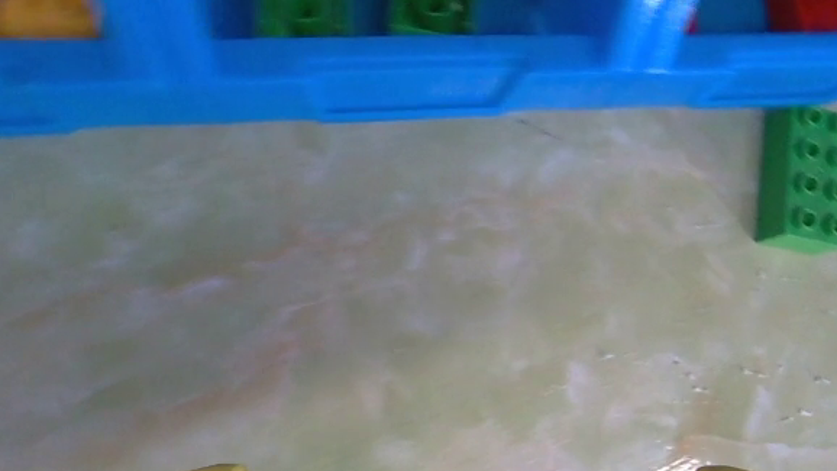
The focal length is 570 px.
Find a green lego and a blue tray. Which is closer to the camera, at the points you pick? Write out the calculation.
Green lego: pixel (805, 149), depth ~ 24.8 cm
Blue tray: pixel (584, 13), depth ~ 20.9 cm
Comparison: 20.9 < 24.8
Answer: blue tray
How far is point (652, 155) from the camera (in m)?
0.260
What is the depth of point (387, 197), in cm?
23.5
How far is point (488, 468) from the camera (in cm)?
22.8
